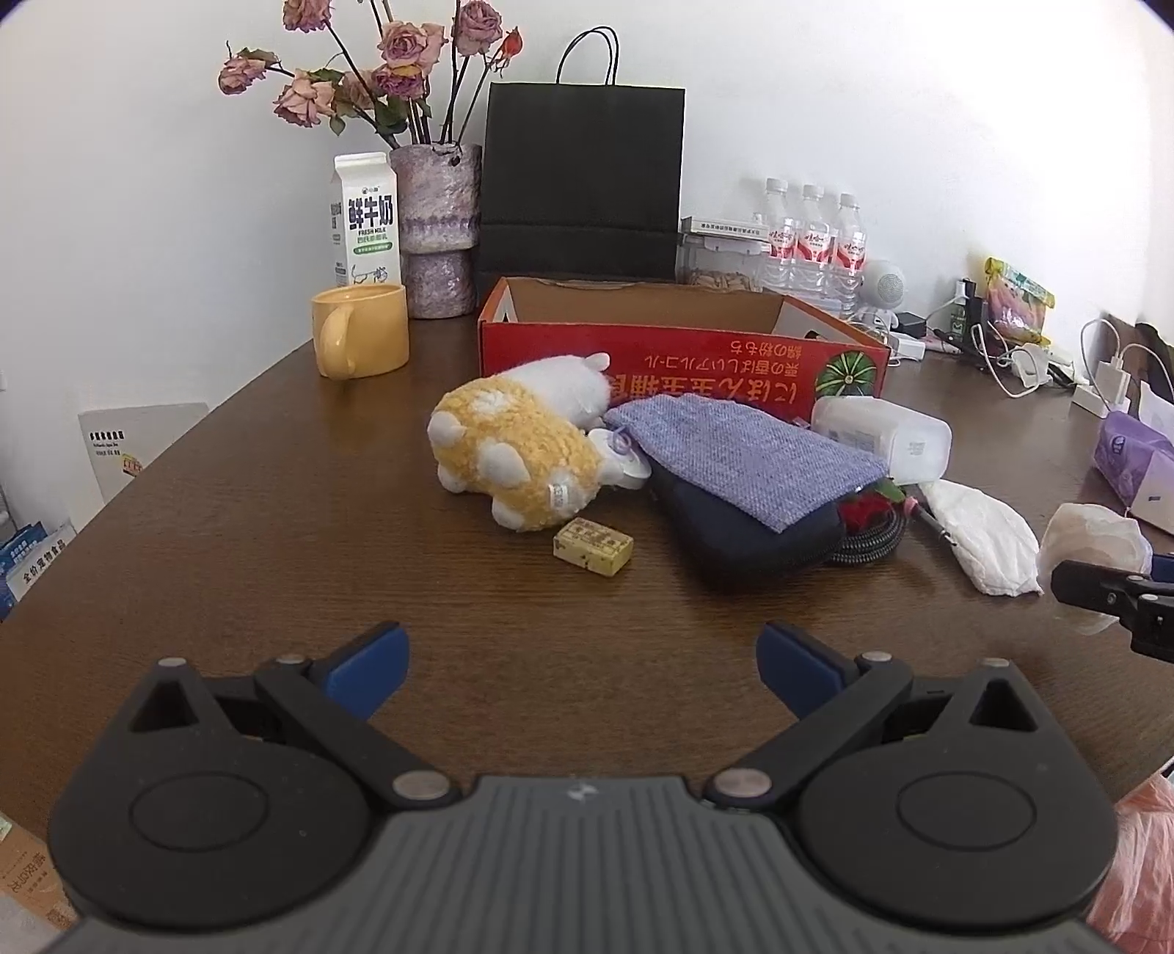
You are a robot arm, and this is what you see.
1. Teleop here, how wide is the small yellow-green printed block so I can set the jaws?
2 centimeters
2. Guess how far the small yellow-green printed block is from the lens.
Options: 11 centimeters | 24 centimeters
24 centimeters
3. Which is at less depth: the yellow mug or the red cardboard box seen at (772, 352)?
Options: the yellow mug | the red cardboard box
the red cardboard box
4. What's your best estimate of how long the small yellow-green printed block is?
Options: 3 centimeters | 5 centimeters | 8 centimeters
3 centimeters
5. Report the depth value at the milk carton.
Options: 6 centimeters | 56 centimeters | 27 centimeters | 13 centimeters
56 centimeters
